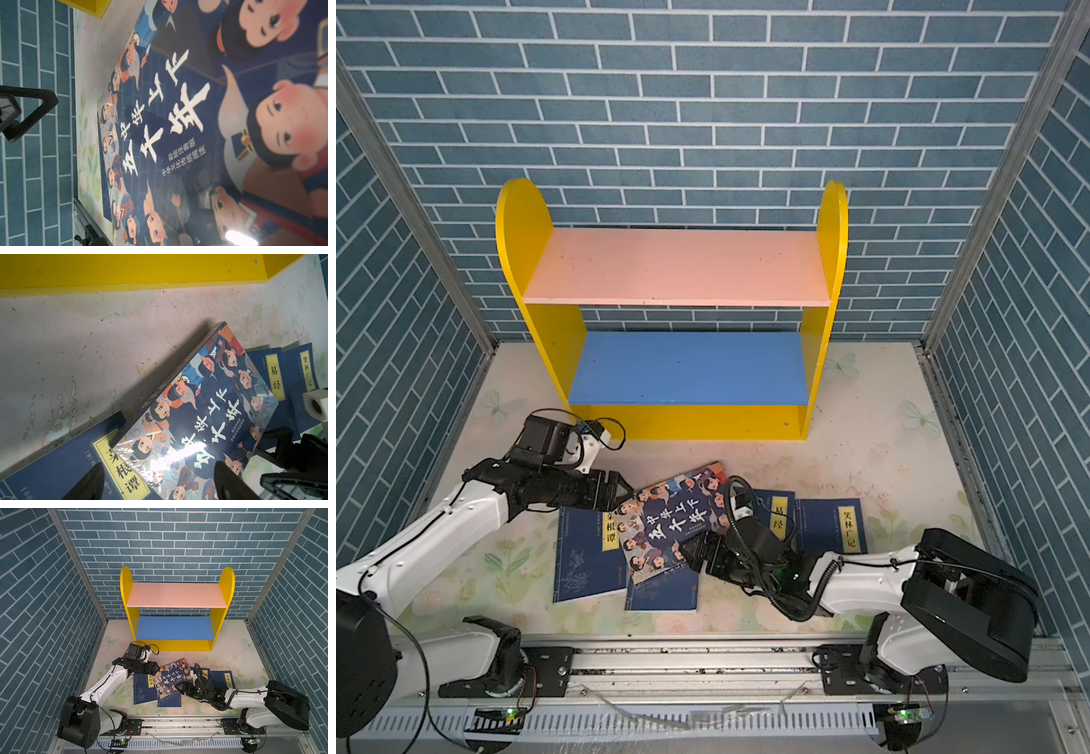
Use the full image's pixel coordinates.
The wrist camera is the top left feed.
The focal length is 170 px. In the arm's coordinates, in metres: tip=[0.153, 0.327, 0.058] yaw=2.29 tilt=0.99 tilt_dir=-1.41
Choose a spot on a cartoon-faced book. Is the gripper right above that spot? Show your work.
Cartoon-faced book: at (193, 122)
Going straight down, the gripper lands at: (191, 238)
Offset right in the image ≈ 0.004 m
Offset up in the image ≈ 0.064 m
Image right, in the arm's axes = (cos(yaw), sin(yaw)) = (cos(2.29), sin(2.29)) = (-0.659, 0.752)
Image up, in the arm's axes = (-sin(yaw), cos(yaw)) = (-0.752, -0.659)
Move = offset right × image right + offset up × image up = 0.004 × (-0.659, 0.752) + 0.064 × (-0.752, -0.659) = (-0.051, -0.039) m
New position = tip + move = (0.153, 0.327) + (-0.051, -0.039) = (0.102, 0.288) m
Length of the move = √((-0.051)² + (-0.039)²) = 0.064 m
Lined up (within 0.02 m)? 0.064 ≥ 0.02, so no
